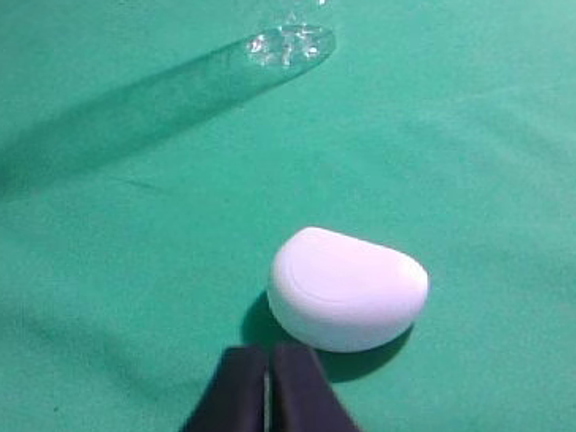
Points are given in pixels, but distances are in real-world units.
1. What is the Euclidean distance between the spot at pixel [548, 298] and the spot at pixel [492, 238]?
3.4 centimeters
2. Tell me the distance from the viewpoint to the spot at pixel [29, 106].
44.3 centimeters
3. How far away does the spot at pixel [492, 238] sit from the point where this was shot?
31.9 centimeters
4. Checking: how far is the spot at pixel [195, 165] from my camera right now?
38.2 centimeters
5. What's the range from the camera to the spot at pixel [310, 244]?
29.3 centimeters
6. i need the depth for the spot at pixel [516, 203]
33.1 centimeters
